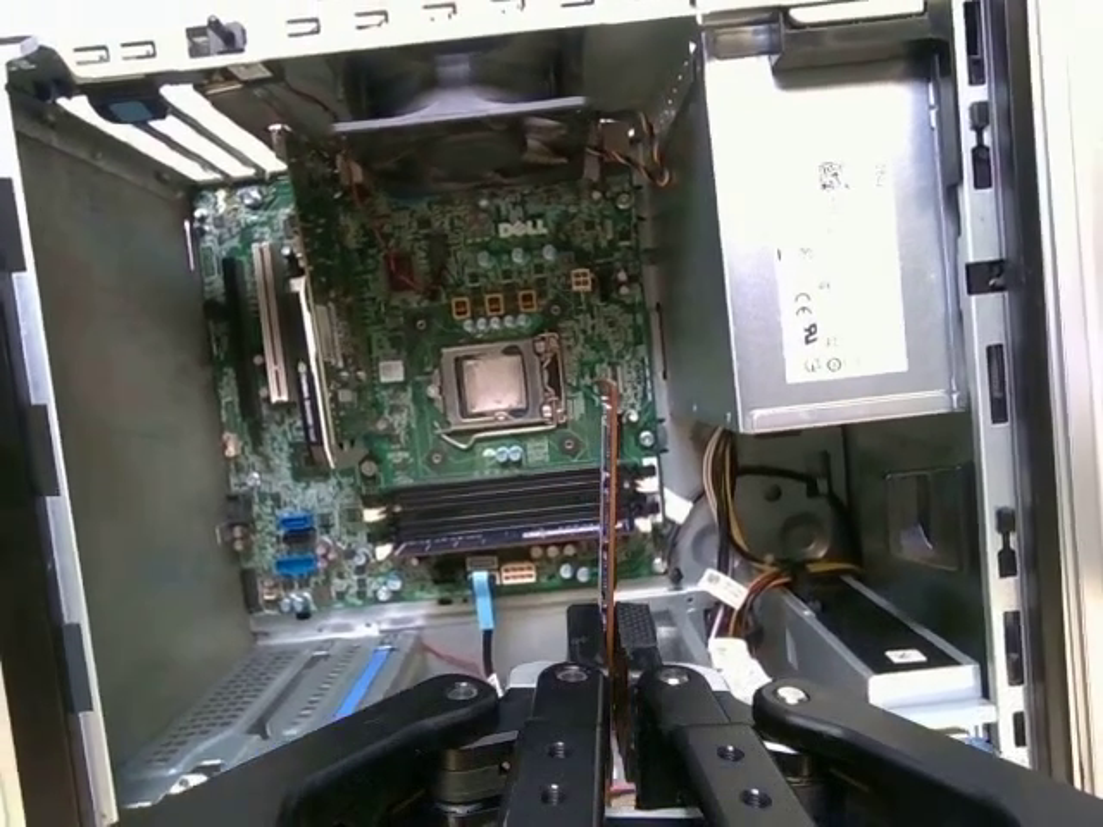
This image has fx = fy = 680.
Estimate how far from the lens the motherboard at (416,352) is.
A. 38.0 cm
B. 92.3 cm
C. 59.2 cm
A.
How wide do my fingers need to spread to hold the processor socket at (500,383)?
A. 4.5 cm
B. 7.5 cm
A.
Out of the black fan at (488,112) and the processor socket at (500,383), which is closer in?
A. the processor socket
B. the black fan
B.
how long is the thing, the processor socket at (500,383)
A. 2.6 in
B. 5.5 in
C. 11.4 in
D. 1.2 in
A.
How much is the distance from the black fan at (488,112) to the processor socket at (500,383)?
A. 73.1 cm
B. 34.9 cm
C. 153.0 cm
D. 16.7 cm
D.
